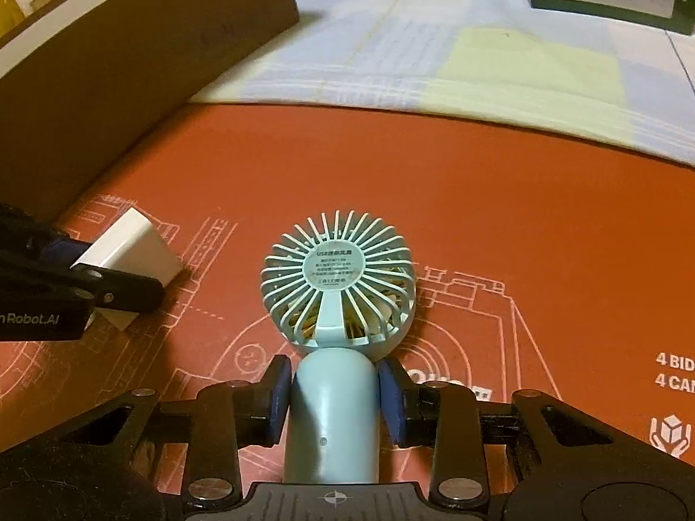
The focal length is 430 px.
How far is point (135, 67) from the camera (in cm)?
28.5
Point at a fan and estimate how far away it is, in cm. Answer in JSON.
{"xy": [337, 284], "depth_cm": 14.5}
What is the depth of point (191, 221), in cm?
25.4
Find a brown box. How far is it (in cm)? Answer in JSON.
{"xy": [65, 94], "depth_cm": 24.7}
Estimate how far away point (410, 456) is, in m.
0.149
